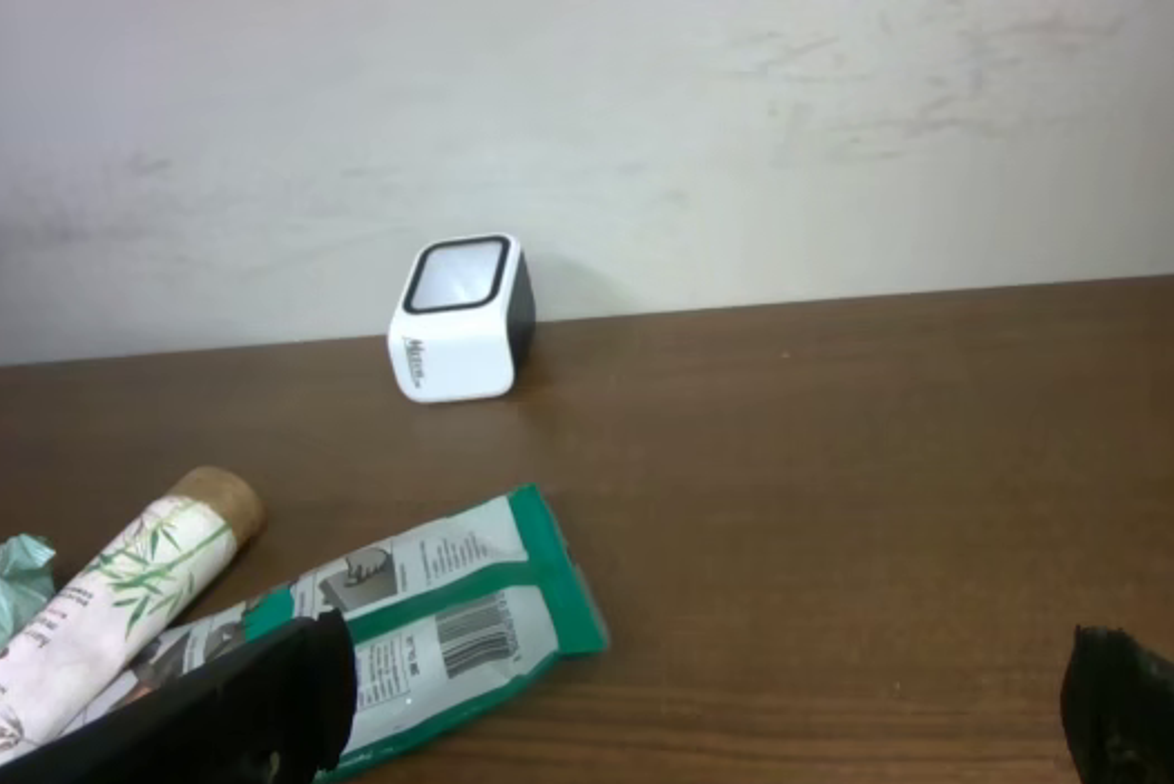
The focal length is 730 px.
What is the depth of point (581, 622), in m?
0.313
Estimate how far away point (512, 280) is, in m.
0.544
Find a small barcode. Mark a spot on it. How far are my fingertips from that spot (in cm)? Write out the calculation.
Where the fingertips would meet: at (688, 665), depth ≈ 9.5 cm
Small barcode: at (476, 624), depth ≈ 31.6 cm
Ahead = object depth − fingertip depth = 31.6 − 9.5 = 22.1 cm
Right of the fingertips ≈ -9.3 cm
Down from the fingertips ≈ 6.4 cm
Total distance = √(ahead² + right² + down²) = √(22.1² + (-9.3)² + 6.4²) = 24.8 cm
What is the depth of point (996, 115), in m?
0.526
